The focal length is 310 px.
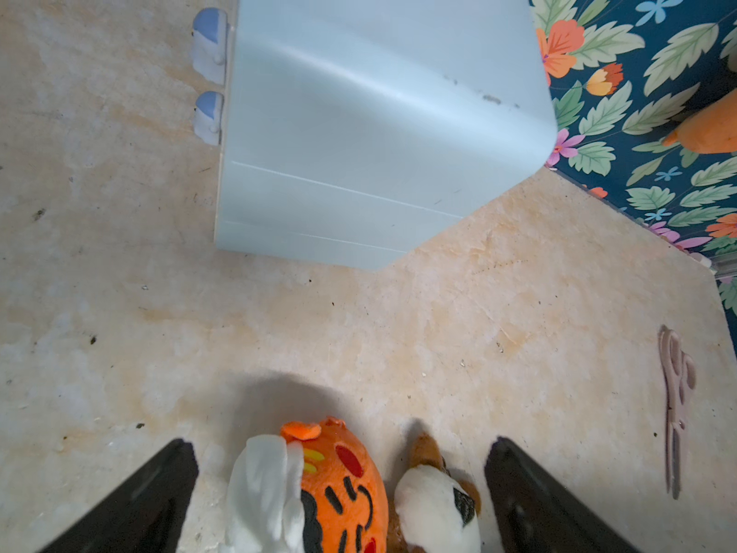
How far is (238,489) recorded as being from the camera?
152mm

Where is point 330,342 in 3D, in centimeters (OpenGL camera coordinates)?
(-3.1, -4.8, -23.9)

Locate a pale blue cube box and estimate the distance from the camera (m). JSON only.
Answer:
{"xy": [372, 135], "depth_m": 0.116}

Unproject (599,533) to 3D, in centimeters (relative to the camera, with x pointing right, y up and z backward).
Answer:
(4.5, -4.7, -6.4)

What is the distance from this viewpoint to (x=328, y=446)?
18.0 centimetres

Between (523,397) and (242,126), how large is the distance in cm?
33.3

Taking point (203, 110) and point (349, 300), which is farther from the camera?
point (349, 300)

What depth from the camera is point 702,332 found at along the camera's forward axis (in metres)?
0.548

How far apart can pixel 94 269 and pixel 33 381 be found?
6.4cm

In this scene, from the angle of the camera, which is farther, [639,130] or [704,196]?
[704,196]

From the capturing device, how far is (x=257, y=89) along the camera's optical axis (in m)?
0.094

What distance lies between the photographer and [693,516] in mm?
400

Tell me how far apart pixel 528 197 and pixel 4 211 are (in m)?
0.492

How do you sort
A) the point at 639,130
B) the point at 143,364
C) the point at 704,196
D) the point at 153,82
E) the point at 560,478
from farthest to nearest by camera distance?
the point at 704,196 → the point at 639,130 → the point at 560,478 → the point at 153,82 → the point at 143,364

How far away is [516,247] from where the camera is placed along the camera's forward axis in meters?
0.378

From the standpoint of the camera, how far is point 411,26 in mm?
108

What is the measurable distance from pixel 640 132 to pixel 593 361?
0.949 ft

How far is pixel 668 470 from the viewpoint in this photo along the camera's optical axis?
400 mm
